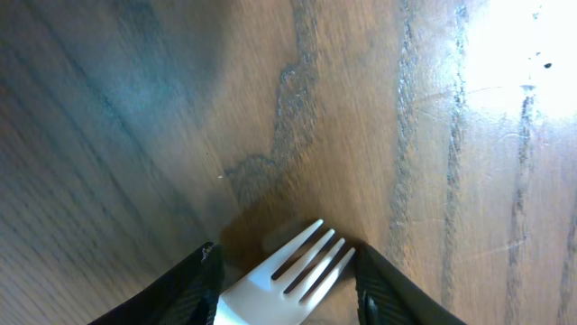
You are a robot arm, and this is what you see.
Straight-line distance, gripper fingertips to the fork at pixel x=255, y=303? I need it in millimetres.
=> 14 mm
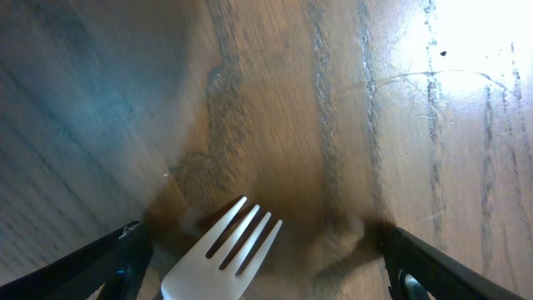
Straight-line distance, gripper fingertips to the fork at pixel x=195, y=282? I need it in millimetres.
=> 26 mm
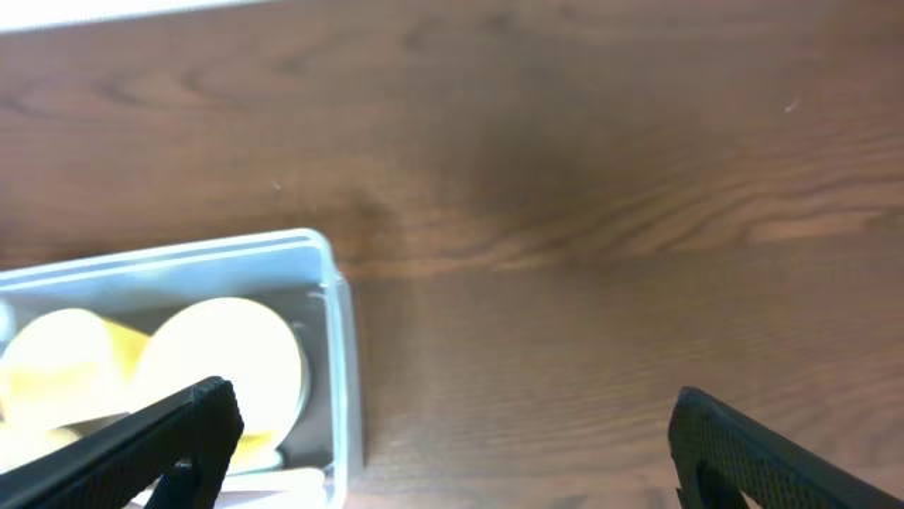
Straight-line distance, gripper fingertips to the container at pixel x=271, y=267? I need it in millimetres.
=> 289 mm
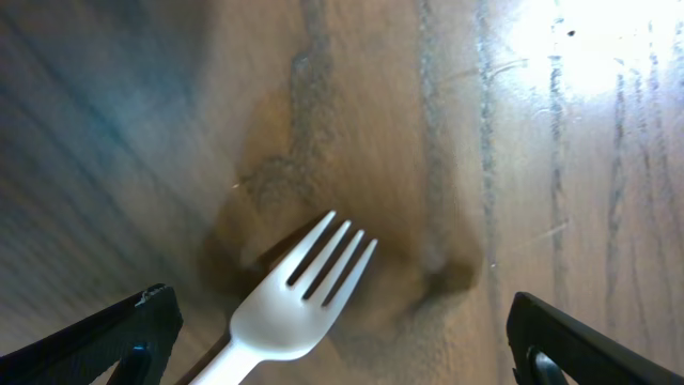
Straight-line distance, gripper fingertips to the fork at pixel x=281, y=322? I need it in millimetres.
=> 20 mm
